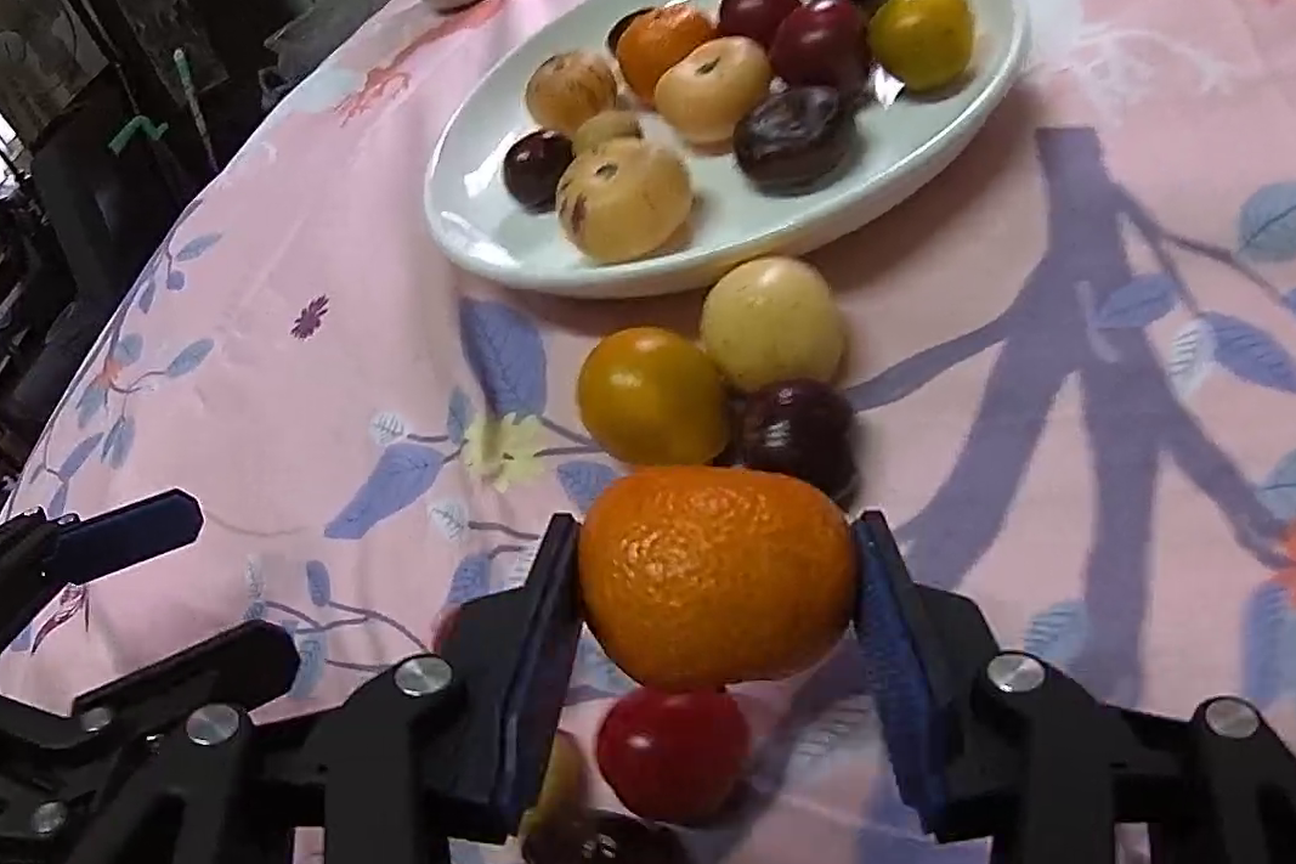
the orange at (x=716, y=572) width (real) ... 4.1 cm
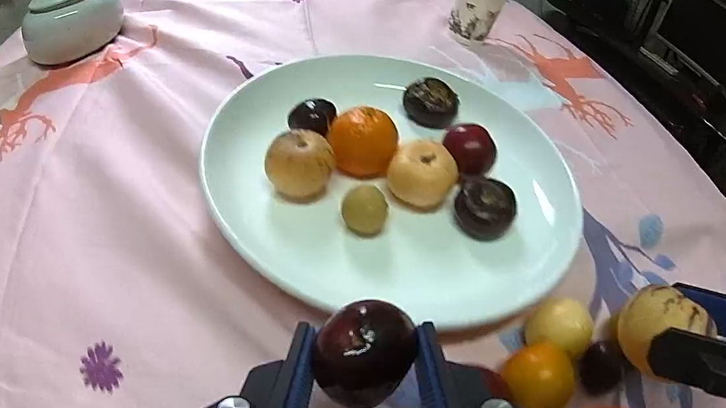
the large dark red fruit at (x=364, y=347) width (real) ... 3.1 cm
